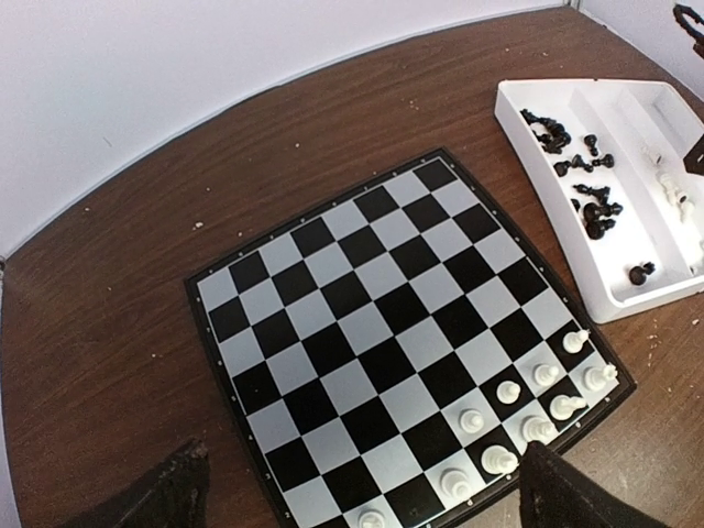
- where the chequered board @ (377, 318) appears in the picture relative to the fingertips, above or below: above
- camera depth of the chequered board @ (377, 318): 27.8 cm
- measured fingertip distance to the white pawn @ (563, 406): 19.5 cm
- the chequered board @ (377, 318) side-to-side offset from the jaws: right: 0.9 cm
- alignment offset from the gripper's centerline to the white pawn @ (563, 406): right: 13.9 cm, then down: 8.9 cm
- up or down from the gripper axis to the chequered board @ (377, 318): down
